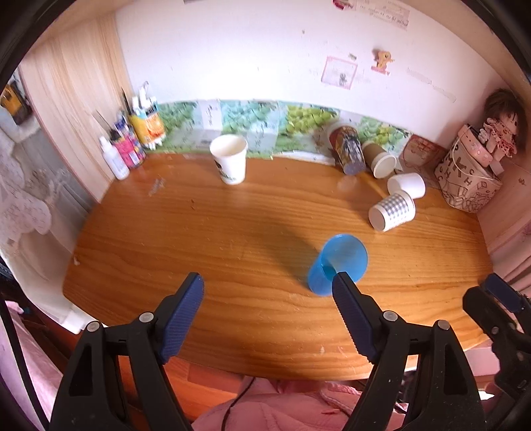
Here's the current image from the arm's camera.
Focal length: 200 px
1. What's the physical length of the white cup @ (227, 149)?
About 4.0 inches.
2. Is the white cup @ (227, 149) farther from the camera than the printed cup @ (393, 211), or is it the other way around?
The white cup.
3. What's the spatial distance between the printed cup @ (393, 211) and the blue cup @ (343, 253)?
About 6.4 inches.
